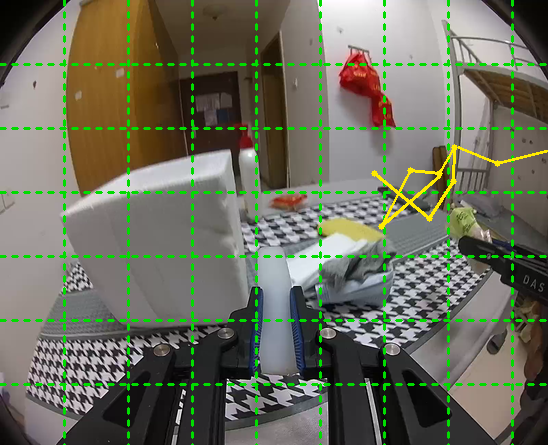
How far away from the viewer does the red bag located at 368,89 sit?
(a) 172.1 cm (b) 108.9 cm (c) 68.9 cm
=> (b) 108.9 cm
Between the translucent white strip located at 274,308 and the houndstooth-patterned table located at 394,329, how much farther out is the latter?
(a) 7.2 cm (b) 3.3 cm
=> (a) 7.2 cm
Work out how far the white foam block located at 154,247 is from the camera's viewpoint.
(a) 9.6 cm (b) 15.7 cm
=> (b) 15.7 cm
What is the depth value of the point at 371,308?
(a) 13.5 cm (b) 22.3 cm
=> (b) 22.3 cm
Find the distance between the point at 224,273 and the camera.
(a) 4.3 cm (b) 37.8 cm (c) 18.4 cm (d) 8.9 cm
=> (c) 18.4 cm
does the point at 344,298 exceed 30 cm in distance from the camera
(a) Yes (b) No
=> (b) No
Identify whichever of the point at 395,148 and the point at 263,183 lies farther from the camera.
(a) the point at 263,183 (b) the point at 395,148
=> (a) the point at 263,183
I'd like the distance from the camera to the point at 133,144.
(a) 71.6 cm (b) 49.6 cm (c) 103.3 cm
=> (c) 103.3 cm
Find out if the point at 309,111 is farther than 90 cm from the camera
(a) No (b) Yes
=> (b) Yes
